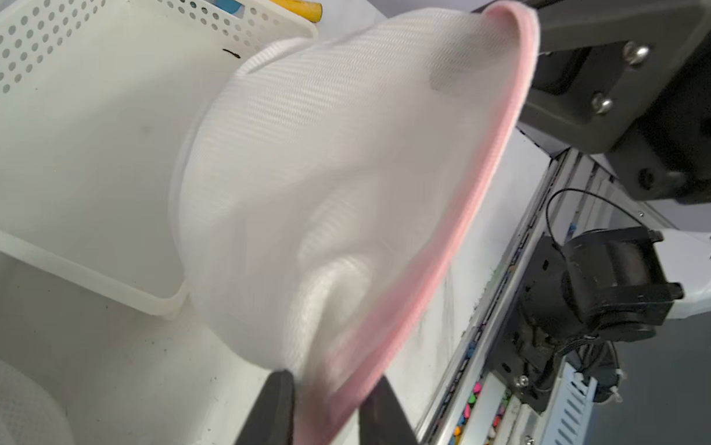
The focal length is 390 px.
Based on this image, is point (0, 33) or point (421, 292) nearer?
point (421, 292)

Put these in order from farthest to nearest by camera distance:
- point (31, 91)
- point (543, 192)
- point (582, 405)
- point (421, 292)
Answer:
point (543, 192)
point (582, 405)
point (31, 91)
point (421, 292)

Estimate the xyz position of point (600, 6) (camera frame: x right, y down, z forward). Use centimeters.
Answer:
(7.8, -6.4, 12.2)

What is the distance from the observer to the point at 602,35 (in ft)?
0.408

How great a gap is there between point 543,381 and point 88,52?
0.600 metres

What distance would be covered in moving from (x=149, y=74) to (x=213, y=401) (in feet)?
1.091

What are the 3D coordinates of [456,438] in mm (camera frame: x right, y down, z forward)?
(95, 190, 410)

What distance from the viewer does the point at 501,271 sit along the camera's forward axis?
50.7 centimetres

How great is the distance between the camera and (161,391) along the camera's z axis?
32.6 centimetres

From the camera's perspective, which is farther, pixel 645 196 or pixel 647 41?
pixel 645 196

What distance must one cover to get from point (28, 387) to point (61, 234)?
0.122 m

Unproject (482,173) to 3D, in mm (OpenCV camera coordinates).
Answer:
(29, -11, 93)

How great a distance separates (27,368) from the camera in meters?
0.298

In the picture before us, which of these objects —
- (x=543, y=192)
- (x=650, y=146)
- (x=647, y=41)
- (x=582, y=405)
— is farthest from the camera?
(x=543, y=192)

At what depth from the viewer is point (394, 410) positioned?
86mm

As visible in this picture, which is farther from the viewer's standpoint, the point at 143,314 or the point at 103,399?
the point at 143,314

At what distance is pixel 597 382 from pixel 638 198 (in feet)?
1.359

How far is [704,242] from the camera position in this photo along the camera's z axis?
0.362 metres

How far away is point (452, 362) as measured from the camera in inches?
17.14

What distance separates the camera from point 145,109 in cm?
40.7

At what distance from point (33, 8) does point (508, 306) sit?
0.575 m

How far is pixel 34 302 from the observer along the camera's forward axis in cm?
31.3

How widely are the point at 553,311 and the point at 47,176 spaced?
52.4 centimetres
